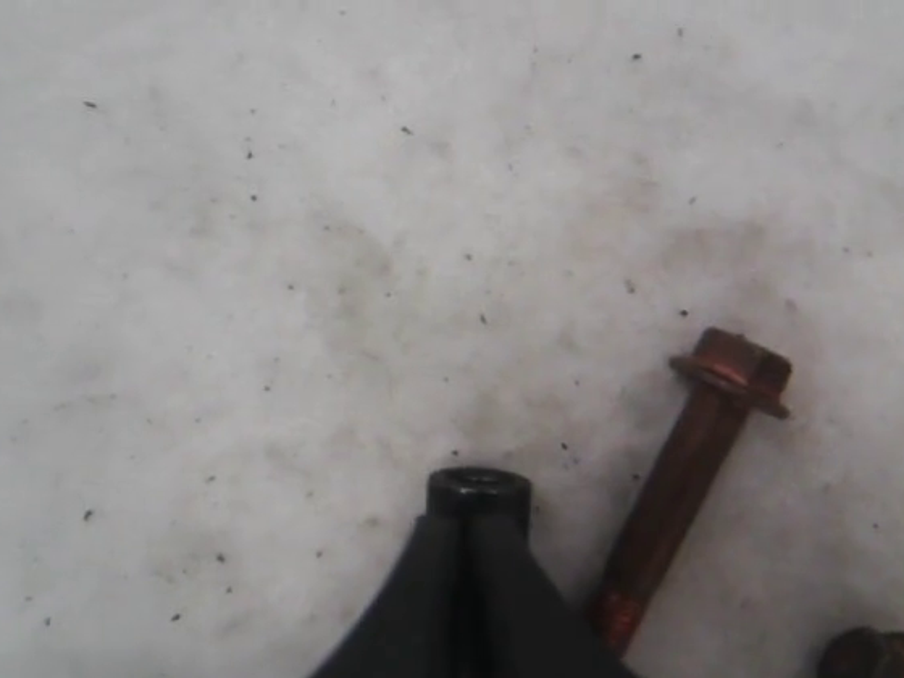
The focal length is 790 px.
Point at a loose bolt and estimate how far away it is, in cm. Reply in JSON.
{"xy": [683, 478], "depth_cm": 13.4}
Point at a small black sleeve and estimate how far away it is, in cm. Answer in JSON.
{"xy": [477, 488], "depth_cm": 13.3}
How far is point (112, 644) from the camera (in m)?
0.15
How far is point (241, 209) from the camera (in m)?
0.14
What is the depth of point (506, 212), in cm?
14.2
